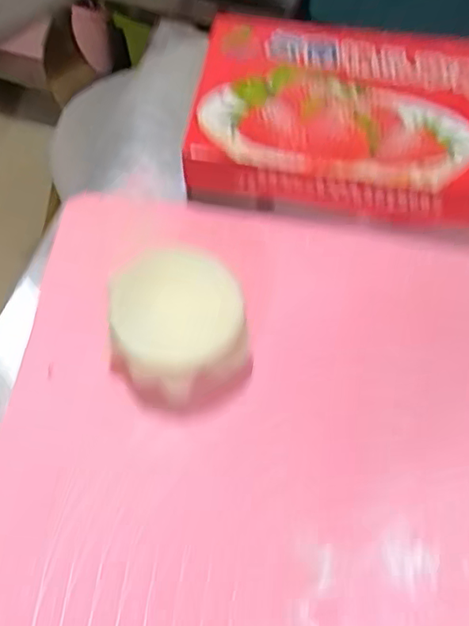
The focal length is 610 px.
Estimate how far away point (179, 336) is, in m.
0.304
